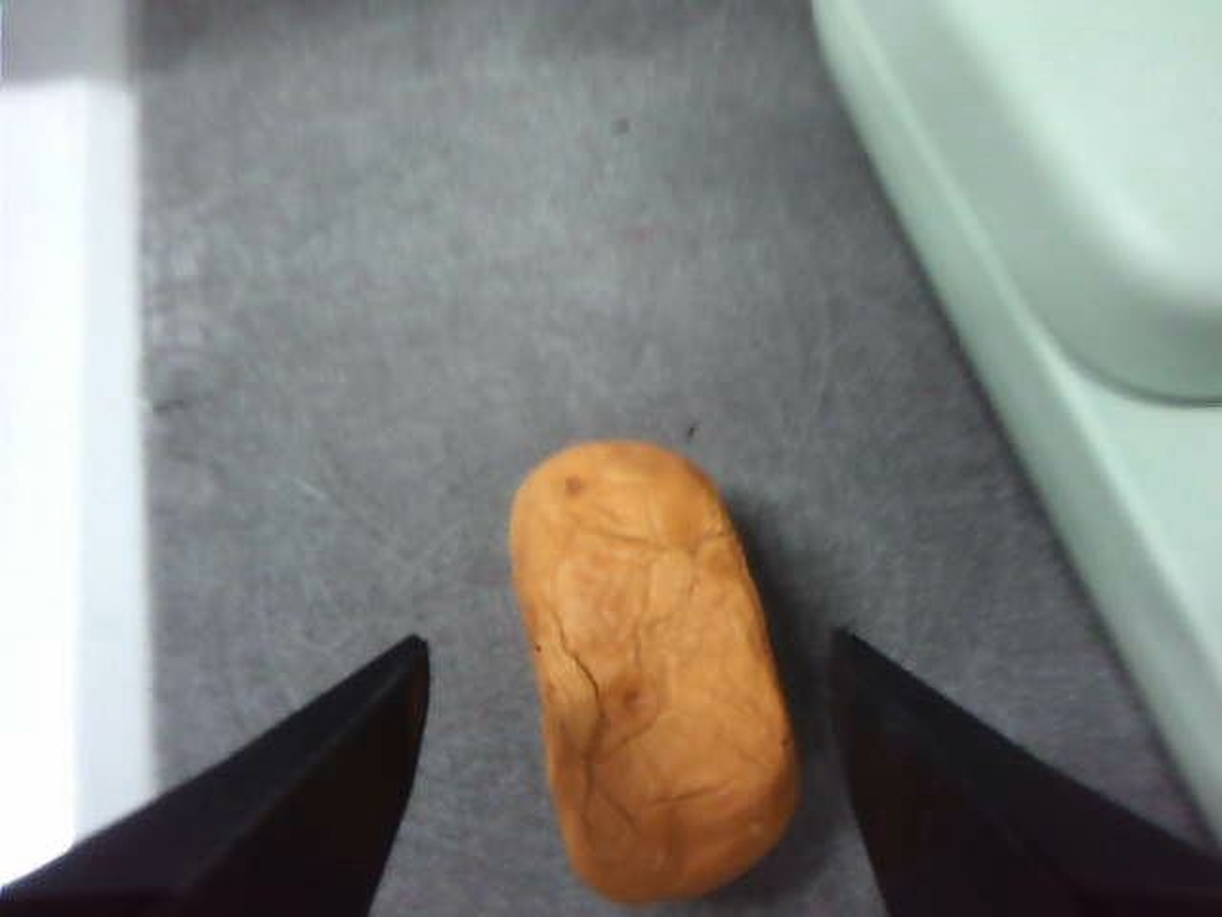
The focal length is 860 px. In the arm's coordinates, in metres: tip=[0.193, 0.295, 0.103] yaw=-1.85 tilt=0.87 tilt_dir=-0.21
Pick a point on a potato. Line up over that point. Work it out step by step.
Potato: pixel (673, 765)
Going straight down, the gripper lands at: (645, 712)
Offset right in the picture ~ 0.006 m
Offset up in the picture ~ -0.009 m
Picture right, in the arm's axes = (cos(yaw), sin(yaw)) = (cos(-1.85), sin(-1.85)) = (-0.276, -0.961)
Picture up, in the arm's axes = (-sin(yaw), cos(yaw)) = (0.961, -0.276)
Move = offset right * picture right + offset up * picture up = 0.006 * (-0.276, -0.961) + (-0.009) * (0.961, -0.276) = (-0.010, -0.003) m
Goal = tip + move = (0.193, 0.295) + (-0.010, -0.003) = (0.183, 0.292) m
Distance to move = sqrt((-0.010)**2 + (-0.003)**2) = 0.010 m
Lined up to begin with (within 0.02 m)? 0.010 < 0.02, so yes
